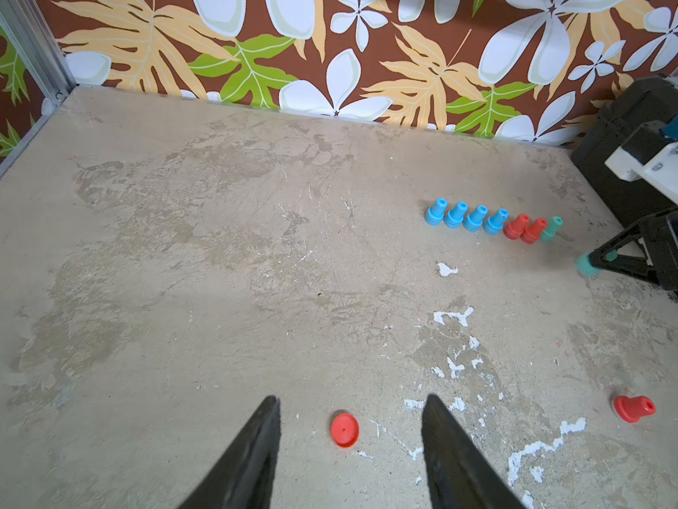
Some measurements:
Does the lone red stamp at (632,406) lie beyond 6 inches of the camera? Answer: Yes.
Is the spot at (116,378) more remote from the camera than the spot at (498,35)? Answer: No.
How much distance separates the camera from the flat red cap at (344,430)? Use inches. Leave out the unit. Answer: 10.7
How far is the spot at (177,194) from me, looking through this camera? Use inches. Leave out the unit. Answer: 15.5
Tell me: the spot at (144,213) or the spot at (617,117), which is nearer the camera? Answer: spot at (144,213)
